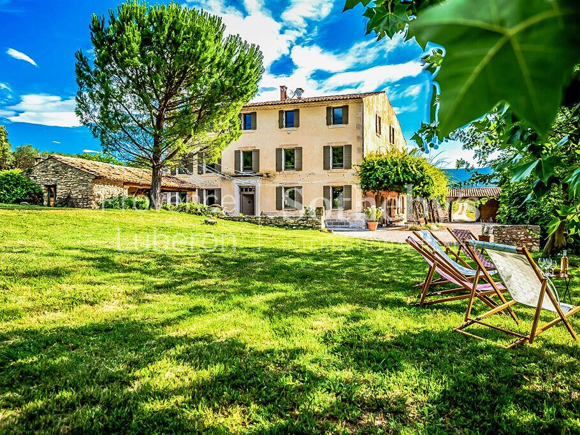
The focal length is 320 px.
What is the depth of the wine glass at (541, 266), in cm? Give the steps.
Endpoints: (543, 258), (542, 273)
True size ≈ 27.6 cm
Size in the image = √((543 - 542)² + (273 - 258)²) = 15 px
Distance = focal length · true size / size in the image = 320 · 27.6 / 15 = 588.8 cm
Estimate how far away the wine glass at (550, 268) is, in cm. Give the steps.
Endpoints: (551, 259), (549, 276)
True size ≈ 30.4 cm
Size in the image = √((551 - 549)² + (276 - 259)²) = 17 px
Distance = focal length · true size / size in the image = 320 · 30.4 / 17 = 572.2 cm
